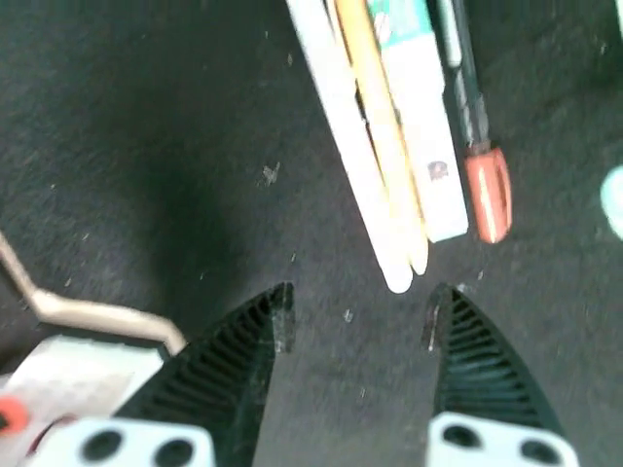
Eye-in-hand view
Which is more close to camera, point (122, 68) or point (532, 187)? -> point (122, 68)
What is the depth value of point (140, 287)? Use m. -> 0.209 m
If I'm looking through this camera, how far away is point (141, 298)? Use m. -> 0.210 m
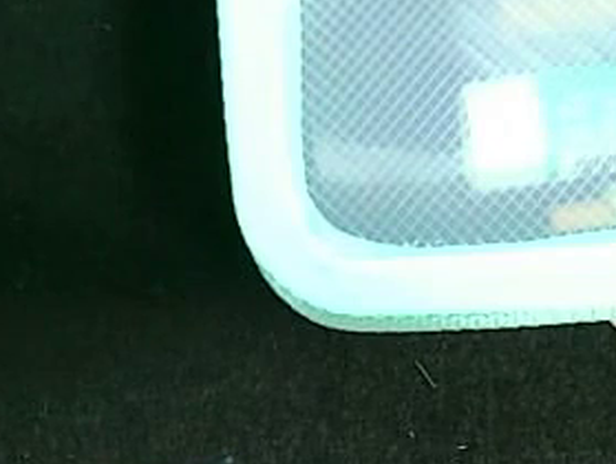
What is the depth value of point (542, 438)? Use m. -> 0.189 m
If I'm looking through this camera, how far away is point (436, 222)? Use m. -> 0.181 m
